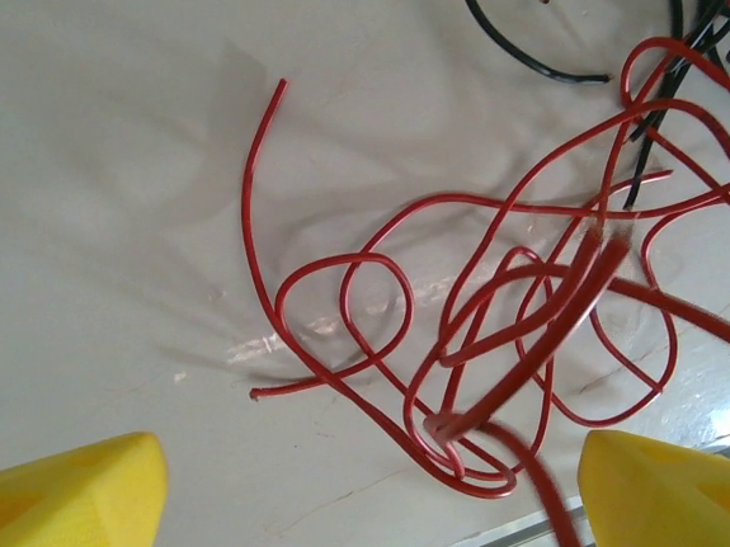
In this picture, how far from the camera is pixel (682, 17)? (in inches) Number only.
7.5

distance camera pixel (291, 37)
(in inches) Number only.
6.4

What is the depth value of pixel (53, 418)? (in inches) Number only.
7.3

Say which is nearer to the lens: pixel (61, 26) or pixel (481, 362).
pixel (61, 26)

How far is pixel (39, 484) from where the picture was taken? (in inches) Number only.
2.8

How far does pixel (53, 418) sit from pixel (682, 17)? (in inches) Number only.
11.2

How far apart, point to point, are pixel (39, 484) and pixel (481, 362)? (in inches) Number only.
7.0

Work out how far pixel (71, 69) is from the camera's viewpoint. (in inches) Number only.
6.0

